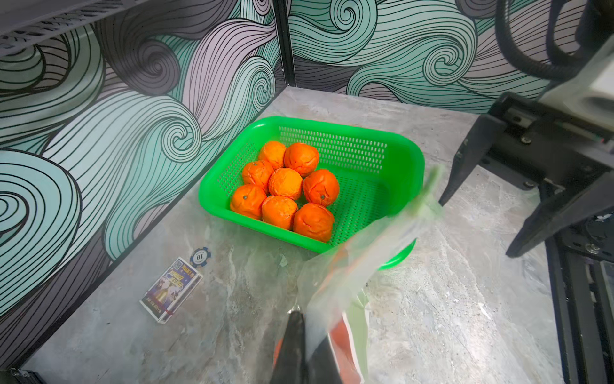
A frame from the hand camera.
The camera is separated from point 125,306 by 15.3 inches.
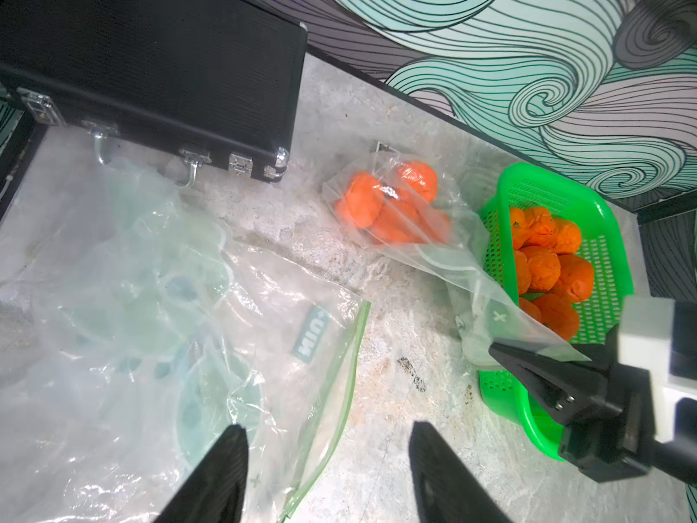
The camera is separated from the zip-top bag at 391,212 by 15.6 inches.
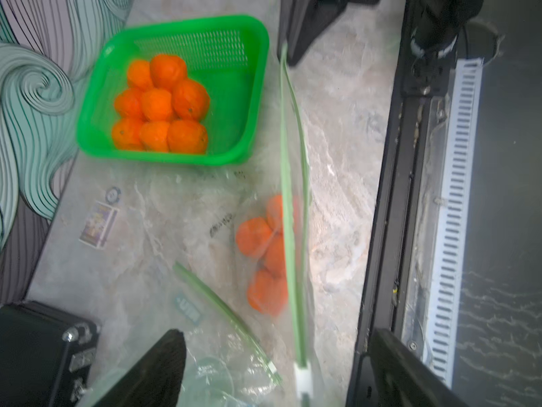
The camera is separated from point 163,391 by 3.1 inches.
